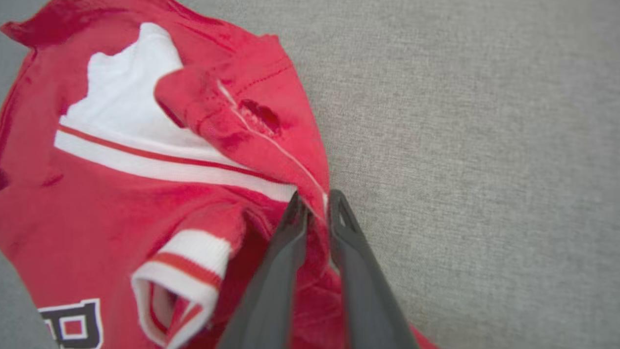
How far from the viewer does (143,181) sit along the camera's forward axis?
120mm

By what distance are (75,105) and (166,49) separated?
0.227ft

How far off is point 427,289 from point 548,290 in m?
0.05

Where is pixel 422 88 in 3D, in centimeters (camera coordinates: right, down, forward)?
(6.5, -5.0, 13.8)

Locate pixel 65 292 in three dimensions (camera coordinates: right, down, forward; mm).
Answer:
(-128, 62, 118)

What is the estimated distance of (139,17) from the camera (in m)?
0.16

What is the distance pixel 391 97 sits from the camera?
0.14 metres

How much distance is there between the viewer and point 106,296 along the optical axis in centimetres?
11.4

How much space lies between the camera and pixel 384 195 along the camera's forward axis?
0.400 ft

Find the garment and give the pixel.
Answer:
(118, 194)

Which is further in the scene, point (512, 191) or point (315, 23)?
point (315, 23)

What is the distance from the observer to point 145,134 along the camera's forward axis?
12.1cm

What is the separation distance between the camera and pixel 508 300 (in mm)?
103

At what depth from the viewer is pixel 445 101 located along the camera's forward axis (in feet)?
0.44

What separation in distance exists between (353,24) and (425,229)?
139 mm

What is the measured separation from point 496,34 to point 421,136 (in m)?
0.09

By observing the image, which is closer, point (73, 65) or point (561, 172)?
point (561, 172)

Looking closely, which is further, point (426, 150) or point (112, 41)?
point (112, 41)
